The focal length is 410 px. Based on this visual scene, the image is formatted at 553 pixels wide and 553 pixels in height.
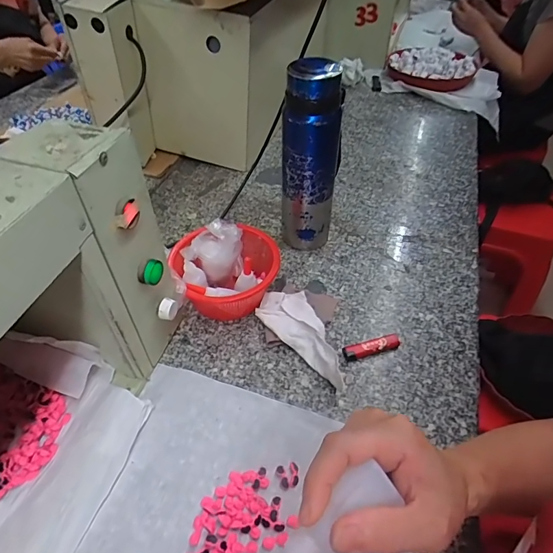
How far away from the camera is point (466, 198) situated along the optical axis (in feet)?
2.505

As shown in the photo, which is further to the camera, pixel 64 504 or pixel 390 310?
pixel 390 310

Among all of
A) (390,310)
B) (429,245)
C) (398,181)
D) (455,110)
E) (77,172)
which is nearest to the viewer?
(77,172)

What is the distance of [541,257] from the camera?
1117mm

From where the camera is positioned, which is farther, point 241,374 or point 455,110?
point 455,110

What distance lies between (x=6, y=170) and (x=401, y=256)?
53.8 centimetres

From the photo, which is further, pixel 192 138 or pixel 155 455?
pixel 192 138

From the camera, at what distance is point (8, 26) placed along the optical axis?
115.0 centimetres

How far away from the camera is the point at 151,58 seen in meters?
0.724

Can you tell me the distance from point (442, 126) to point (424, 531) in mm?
949

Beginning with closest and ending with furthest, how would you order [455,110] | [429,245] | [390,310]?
[390,310], [429,245], [455,110]

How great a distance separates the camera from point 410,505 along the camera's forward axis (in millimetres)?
214

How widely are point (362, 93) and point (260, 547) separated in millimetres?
1051

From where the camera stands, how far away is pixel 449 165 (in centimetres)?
83.2

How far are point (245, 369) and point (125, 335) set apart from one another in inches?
6.25

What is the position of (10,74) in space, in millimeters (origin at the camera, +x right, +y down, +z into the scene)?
(-771, -586, 1181)

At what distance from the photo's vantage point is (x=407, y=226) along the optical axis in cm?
70.8

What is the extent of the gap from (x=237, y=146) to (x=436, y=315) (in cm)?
49.6

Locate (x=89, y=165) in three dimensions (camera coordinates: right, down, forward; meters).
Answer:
(-0.149, -0.089, 0.324)

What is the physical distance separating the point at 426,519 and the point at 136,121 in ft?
2.757

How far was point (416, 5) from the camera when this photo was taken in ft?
4.560

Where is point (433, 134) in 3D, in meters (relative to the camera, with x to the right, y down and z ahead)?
(0.359, -0.325, 0.929)

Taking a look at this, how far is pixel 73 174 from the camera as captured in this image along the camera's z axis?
12.31 inches
